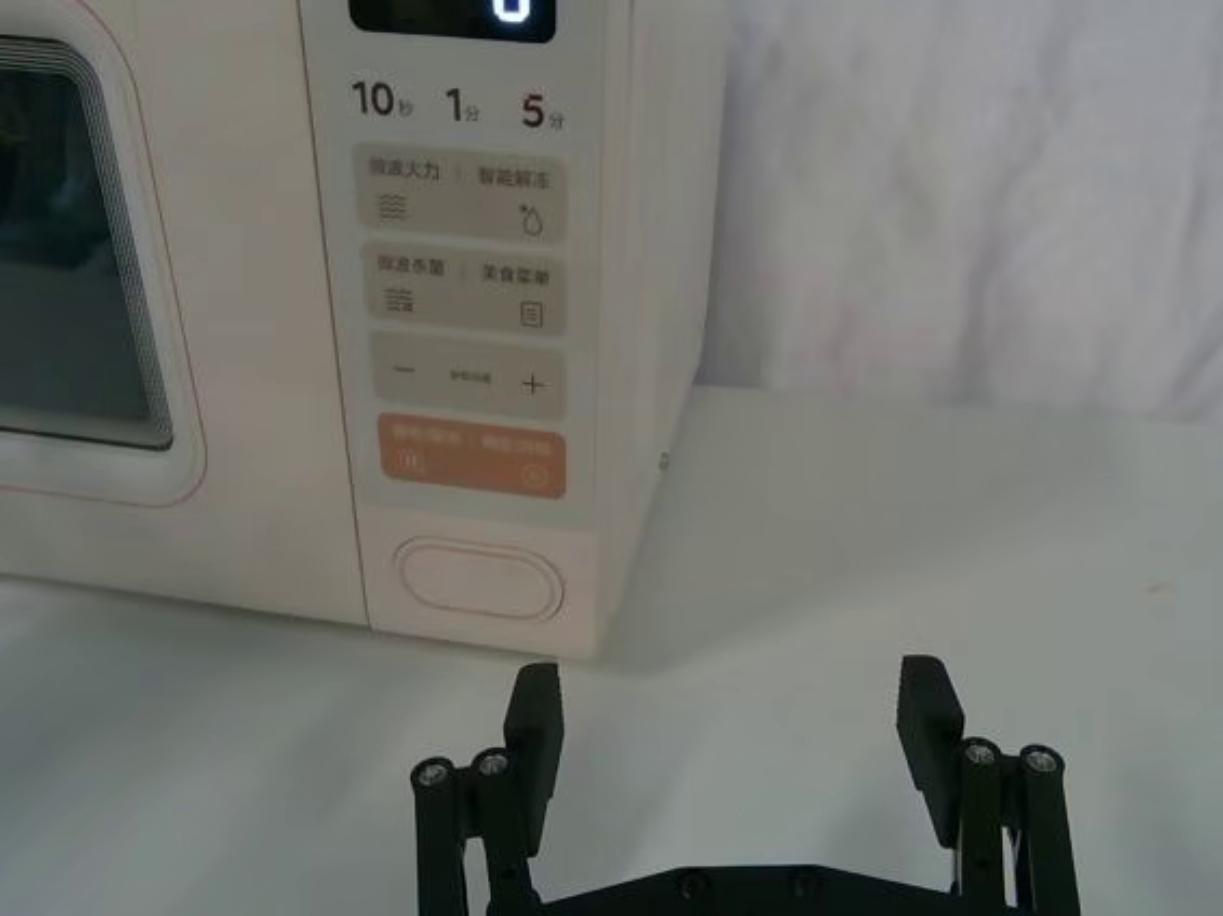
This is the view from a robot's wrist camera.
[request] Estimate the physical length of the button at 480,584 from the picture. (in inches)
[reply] About 2.2 in
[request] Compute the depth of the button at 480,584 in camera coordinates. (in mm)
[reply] About 278 mm
